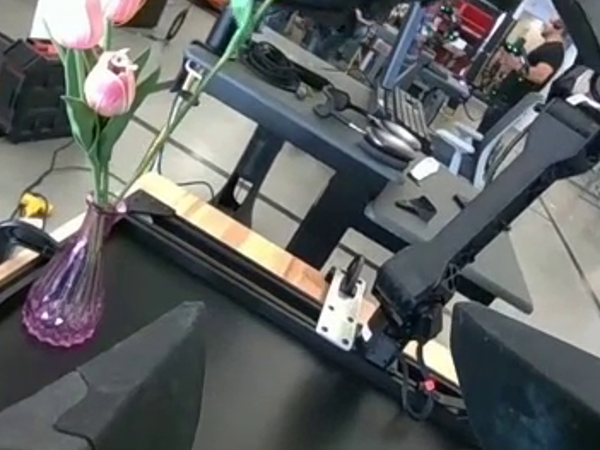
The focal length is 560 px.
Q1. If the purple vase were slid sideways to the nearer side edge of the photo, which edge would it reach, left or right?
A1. left

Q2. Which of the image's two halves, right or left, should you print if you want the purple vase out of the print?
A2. right

